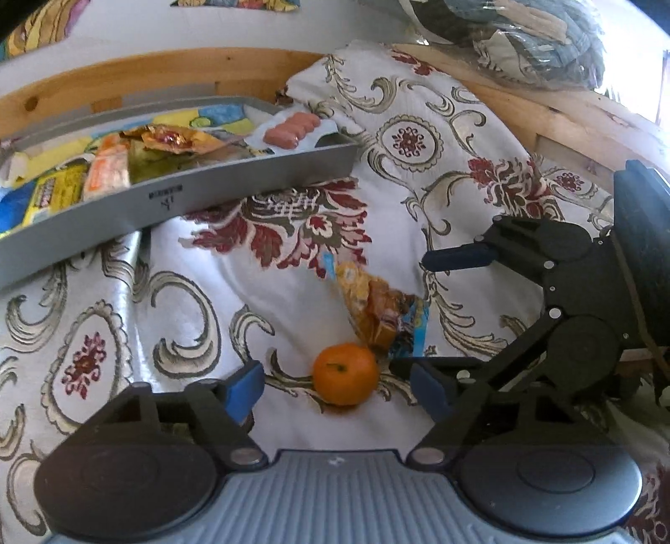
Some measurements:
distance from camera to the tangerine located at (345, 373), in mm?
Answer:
The tangerine located at (345, 373) sits about 162mm away.
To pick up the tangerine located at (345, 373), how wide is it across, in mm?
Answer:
37mm wide.
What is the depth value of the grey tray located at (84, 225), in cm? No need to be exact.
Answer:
I'd say 14cm.
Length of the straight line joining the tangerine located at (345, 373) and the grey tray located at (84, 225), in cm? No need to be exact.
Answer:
I'd say 18cm.
